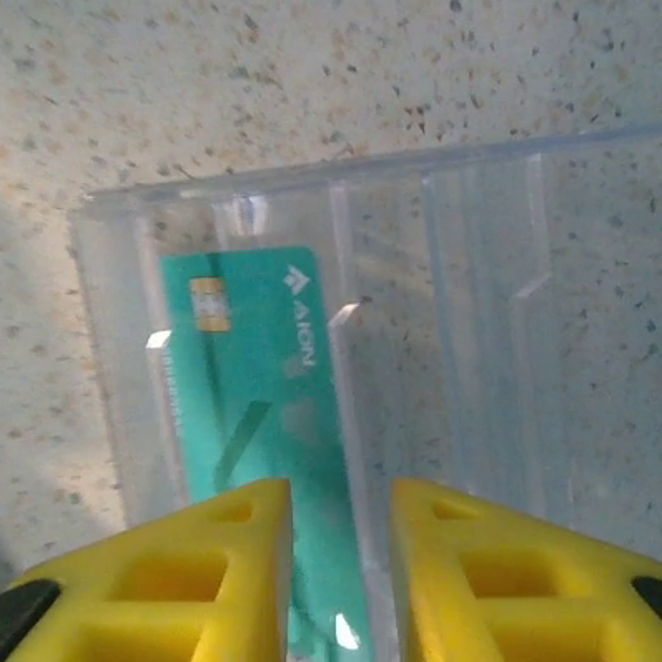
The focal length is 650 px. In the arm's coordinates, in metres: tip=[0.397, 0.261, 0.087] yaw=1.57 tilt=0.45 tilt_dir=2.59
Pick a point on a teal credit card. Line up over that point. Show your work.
Teal credit card: pixel (250, 358)
Where the gripper would land: (302, 445)
Gap right in the picture ≈ -0.008 m
Gap up in the picture ≈ 0.016 m
Picture right, in the arm's axes = (cos(yaw), sin(yaw)) = (cos(1.57), sin(1.57)) = (0.001, 1.000)
Picture up, in the arm's axes = (-sin(yaw), cos(yaw)) = (-1.000, 0.001)
Move = gap right · picture right + gap up · picture up = -0.008 · (0.001, 1.000) + 0.016 · (-1.000, 0.001) = (-0.016, -0.008) m
Goal = tip + move = (0.397, 0.261) + (-0.016, -0.008) = (0.381, 0.253) m
Distance to move = √((-0.016)² + (-0.008)²) = 0.018 m
Lined up already (within 0.02 m)? 0.018 < 0.02, so yes
